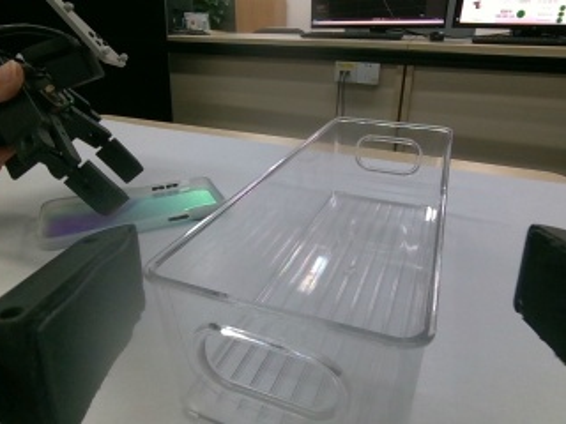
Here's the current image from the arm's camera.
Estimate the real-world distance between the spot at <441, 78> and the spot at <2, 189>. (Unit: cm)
My estimate is 140.3 cm.
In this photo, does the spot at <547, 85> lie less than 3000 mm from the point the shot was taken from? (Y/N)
Y
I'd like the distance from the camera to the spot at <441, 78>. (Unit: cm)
139.1 cm or so.
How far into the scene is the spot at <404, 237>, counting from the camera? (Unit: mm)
I'd say 296 mm.
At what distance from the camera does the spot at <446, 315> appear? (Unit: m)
Its depth is about 0.220 m.
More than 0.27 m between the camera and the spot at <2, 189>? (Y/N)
Y
